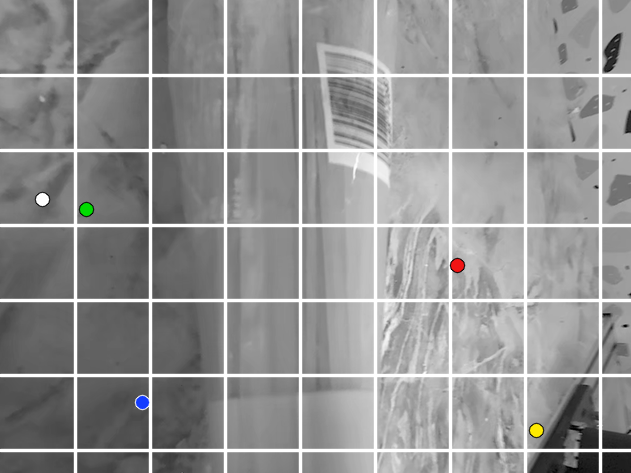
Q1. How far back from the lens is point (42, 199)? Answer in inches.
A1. 4.2 in

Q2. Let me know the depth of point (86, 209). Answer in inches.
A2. 4.5 in

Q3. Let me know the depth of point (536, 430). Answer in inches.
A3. 12.8 in

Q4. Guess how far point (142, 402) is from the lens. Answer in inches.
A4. 4.4 in

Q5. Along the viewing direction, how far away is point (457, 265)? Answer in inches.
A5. 10.5 in

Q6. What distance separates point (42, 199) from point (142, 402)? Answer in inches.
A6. 2.6 in

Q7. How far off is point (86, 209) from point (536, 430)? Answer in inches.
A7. 15.5 in

